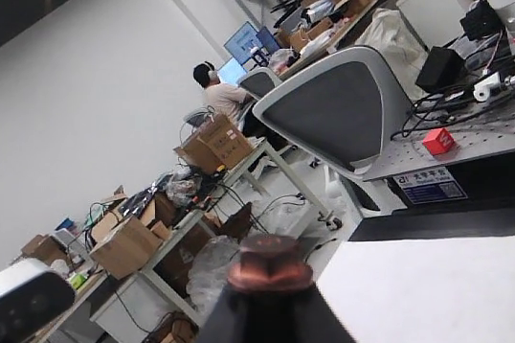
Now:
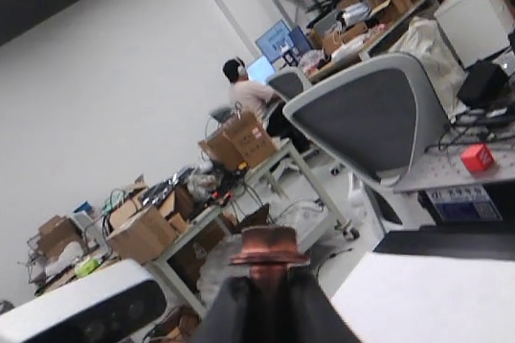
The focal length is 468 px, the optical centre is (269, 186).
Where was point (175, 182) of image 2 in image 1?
[154, 190]
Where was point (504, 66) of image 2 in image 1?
[460, 50]
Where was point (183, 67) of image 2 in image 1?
[153, 74]
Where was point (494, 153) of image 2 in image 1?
[454, 135]
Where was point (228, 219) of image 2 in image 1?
[211, 222]
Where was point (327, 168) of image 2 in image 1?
[306, 162]
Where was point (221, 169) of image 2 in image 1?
[199, 173]
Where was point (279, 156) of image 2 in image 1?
[256, 155]
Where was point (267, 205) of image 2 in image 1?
[249, 204]
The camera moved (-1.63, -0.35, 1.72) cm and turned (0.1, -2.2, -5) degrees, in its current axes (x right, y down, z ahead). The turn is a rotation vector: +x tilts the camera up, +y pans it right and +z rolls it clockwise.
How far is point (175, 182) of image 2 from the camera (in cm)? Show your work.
In image 1: (154, 190)
Lens distortion: small
Without the rotation = (154, 190) rotated by (-0.1, 2.2, 5) degrees = (173, 182)
Shift in x = 173 - 175 = -2 px, too small to triangulate
Depth by eye: about 297.1 cm
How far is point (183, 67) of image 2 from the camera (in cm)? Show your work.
In image 1: (153, 74)
Lens distortion: small
Without the rotation = (153, 74) rotated by (-0.1, 2.2, 5) degrees = (182, 67)
Shift in x = 182 - 183 = -1 px, too small to triangulate
Depth by eye: about 484.5 cm
